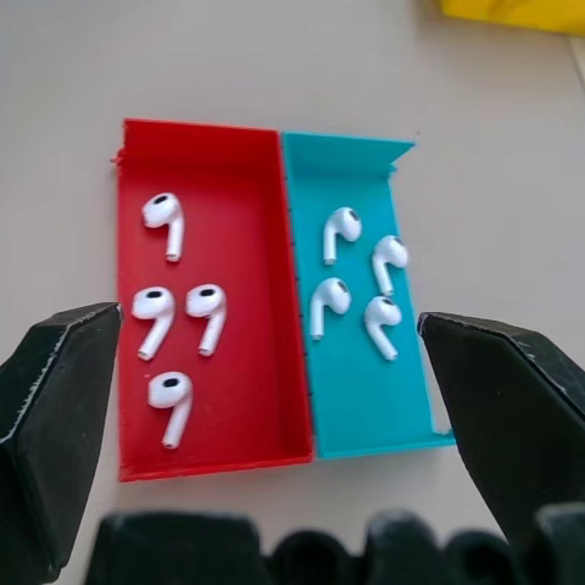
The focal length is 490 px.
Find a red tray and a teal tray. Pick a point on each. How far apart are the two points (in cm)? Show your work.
Red tray: at (250, 421), depth ≈ 21.1 cm
Teal tray: at (369, 399), depth ≈ 22.6 cm
Offset in the image plane ≈ 5.7 cm
Depth offset = 22.6 - 21.1 = 1.5 cm
Total distance = √(offset in the image plane² + depth offset²) = √(5.7² + 1.5²) = 5.9 cm
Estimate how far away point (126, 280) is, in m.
0.218
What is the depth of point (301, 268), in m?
0.240
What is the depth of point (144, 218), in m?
0.222
